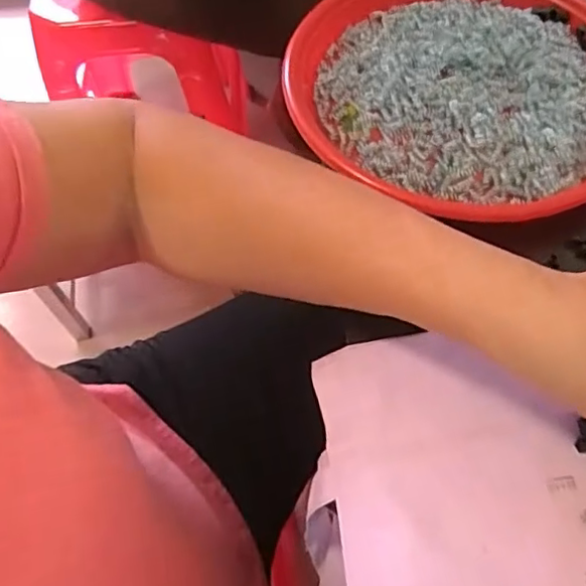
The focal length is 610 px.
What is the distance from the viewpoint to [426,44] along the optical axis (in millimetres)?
410

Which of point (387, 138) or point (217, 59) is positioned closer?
point (387, 138)

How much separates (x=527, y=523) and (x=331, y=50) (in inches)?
12.86

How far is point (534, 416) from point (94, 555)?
202 mm

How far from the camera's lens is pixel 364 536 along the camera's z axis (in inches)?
11.12

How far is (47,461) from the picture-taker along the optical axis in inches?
8.88

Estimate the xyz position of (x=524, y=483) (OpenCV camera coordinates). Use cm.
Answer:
(10.7, 8.6, 28.7)

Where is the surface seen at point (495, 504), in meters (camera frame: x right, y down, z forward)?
(0.092, 0.094, 0.283)

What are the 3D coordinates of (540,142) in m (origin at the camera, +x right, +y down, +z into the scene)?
(0.157, -0.096, 0.369)

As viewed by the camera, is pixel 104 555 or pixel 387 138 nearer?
pixel 104 555

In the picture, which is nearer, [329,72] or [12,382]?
[12,382]

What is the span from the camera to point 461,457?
0.291 meters

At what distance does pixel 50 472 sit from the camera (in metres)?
0.225

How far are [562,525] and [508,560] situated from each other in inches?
1.18

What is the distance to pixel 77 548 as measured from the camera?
0.741 feet

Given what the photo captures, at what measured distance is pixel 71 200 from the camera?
261 mm

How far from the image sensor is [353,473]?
295mm

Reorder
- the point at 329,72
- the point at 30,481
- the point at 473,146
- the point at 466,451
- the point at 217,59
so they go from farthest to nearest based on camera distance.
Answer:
1. the point at 217,59
2. the point at 329,72
3. the point at 473,146
4. the point at 466,451
5. the point at 30,481

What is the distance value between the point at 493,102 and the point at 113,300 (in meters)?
0.942

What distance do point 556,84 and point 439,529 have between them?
29.0 cm

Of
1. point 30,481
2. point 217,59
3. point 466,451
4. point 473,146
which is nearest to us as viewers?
point 30,481

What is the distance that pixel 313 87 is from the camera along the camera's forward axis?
0.406 meters

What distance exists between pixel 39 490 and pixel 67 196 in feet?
0.376
